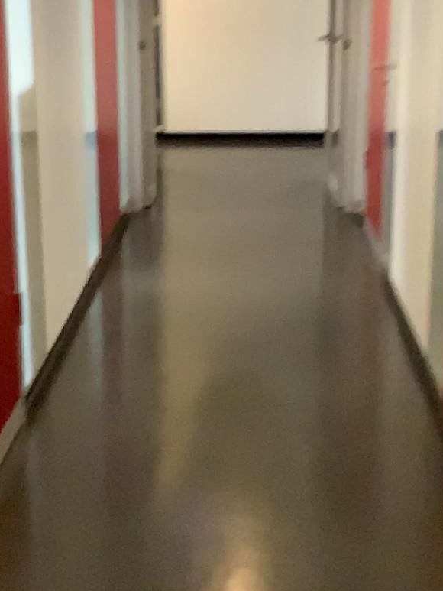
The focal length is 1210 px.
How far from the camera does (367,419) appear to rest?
14.1 ft

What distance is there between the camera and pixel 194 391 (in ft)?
15.2

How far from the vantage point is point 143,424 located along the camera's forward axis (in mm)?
4293

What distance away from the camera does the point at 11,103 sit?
11.9 feet

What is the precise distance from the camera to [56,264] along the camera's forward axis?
4.81 meters

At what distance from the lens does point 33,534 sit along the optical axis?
3.47 metres

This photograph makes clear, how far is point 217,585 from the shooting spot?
10.5 ft
